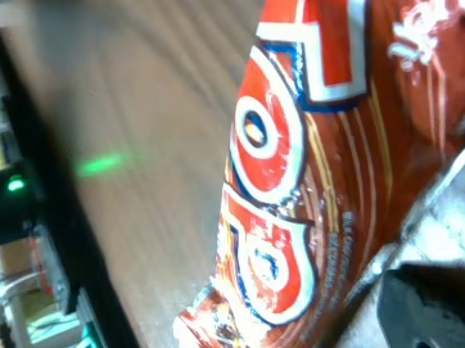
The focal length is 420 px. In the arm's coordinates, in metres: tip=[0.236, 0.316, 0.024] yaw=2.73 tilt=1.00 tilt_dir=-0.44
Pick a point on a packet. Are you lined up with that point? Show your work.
Packet: pixel (320, 150)
Spot straight below the gripper: (253, 276)
Offset right in the picture ≈ 0.014 m
Offset up in the picture ≈ 0.040 m
Picture right, in the arm's axes = (cos(yaw), sin(yaw)) = (cos(2.73), sin(2.73)) = (-0.916, 0.400)
Picture up, in the arm's axes = (-sin(yaw), cos(yaw)) = (-0.400, -0.916)
Move = offset right × picture right + offset up × picture up = 0.014 × (-0.916, 0.400) + 0.040 × (-0.400, -0.916) = (-0.029, -0.031) m
Target = tip + move = (0.236, 0.316) + (-0.029, -0.031) = (0.207, 0.285) m
Distance to move = √((-0.029)² + (-0.031)²) = 0.042 m
Lined up (within 0.02 m)? 0.042 ≥ 0.02, so no
